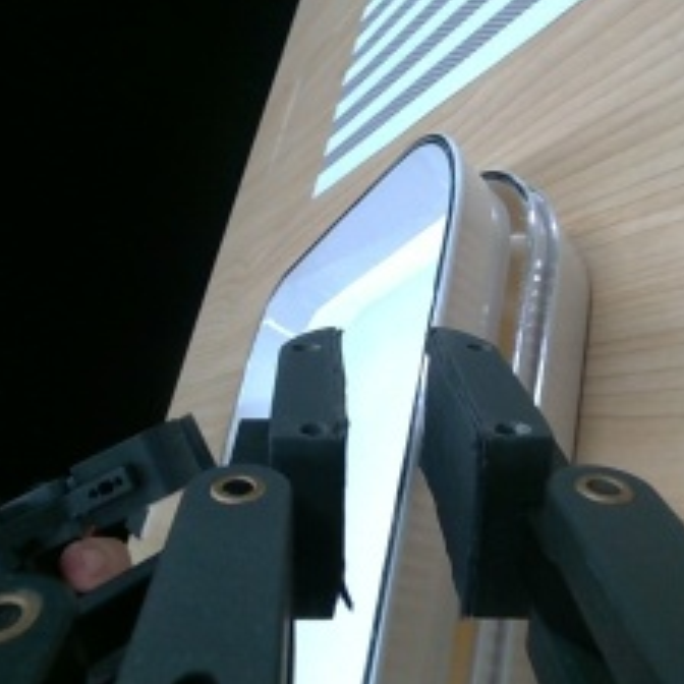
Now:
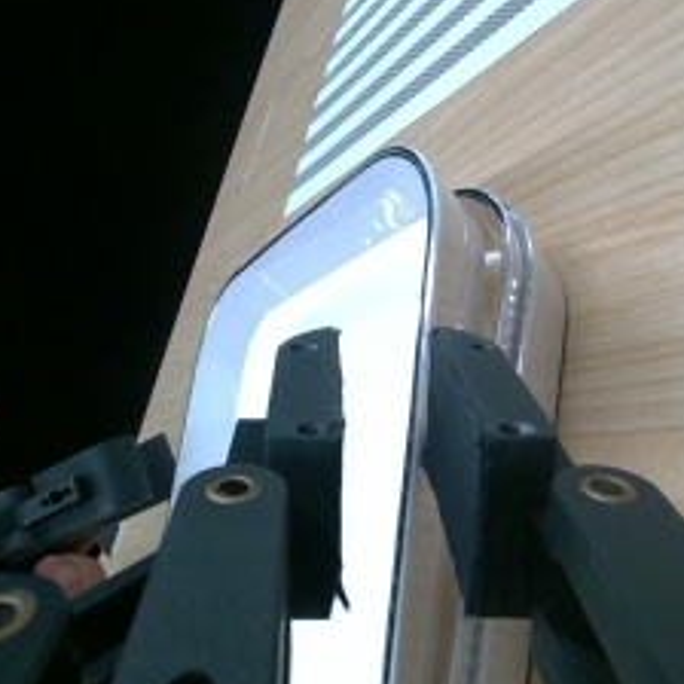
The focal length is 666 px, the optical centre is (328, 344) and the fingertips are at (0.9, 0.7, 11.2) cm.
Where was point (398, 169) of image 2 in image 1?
[431, 157]
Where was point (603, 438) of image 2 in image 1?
[628, 423]
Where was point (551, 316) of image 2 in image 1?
[574, 301]
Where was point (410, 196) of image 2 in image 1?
[441, 185]
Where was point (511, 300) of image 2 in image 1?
[535, 280]
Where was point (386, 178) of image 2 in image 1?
[421, 167]
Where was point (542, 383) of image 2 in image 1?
[565, 368]
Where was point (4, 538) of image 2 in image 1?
[53, 533]
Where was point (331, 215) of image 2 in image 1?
[371, 208]
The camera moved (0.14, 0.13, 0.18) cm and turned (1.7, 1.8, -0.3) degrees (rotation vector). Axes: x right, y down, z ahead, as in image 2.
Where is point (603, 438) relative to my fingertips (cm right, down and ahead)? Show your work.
Same point in image 1: (628, 423)
Lens distortion: small
Corrected for the turn = (628, 423) rotated by (-1.7, -1.8, 0.3) degrees = (604, 443)
Parallax in y = 443 - 438 = 5 px, too small to triangulate
Depth ≈ 12.8 cm
Right of the camera = (x - centre x) * depth / focal length = (603 - 328) * 12.8 / 666 = 5.3 cm
Down from the camera = (y - centre y) * depth / focal length = (438 - 344) * 12.8 / 666 = 1.8 cm
From the fingertips = (right, down, depth) - fingertips = (5.3, 1.8, 12.8) - (0.9, 0.7, 11.2) = (4.4, 1.1, 1.6) cm
Between the fingers? maybe
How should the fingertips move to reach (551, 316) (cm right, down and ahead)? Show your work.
Same point in image 1: (574, 301)
Lens distortion: small
Corrected for the turn = (574, 301) rotated by (-1.7, -1.8, 0.3) degrees = (550, 322)
Parallax in y = 322 - 316 = 6 px, too small to triangulate
Depth ≈ 13.2 cm
Right of the camera = (x - centre x) * depth / focal length = (551 - 328) * 13.2 / 666 = 4.4 cm
Down from the camera = (y - centre y) * depth / focal length = (316 - 344) * 13.2 / 666 = -0.6 cm
From the fingertips = (right, down, depth) - fingertips = (4.4, -0.6, 13.2) - (0.9, 0.7, 11.2) = (3.5, -1.3, 2.0) cm
Between the fingers? no
